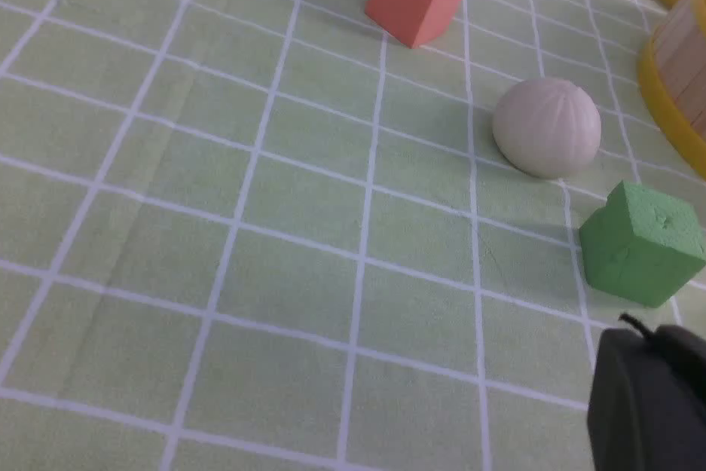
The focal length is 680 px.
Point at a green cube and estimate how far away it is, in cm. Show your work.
Position in the image: (643, 242)
Edges: (583, 224), (703, 267)
Apparent size = √((703 − 583)² + (267 − 224)²) = 127 px
Actual size ≈ 5.2 cm
Distance = focal length × actual size / apparent size = 680 × 5.2 / 127 = 27.8 cm
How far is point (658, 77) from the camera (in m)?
0.410
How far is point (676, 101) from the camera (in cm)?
39.3
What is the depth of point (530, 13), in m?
0.440
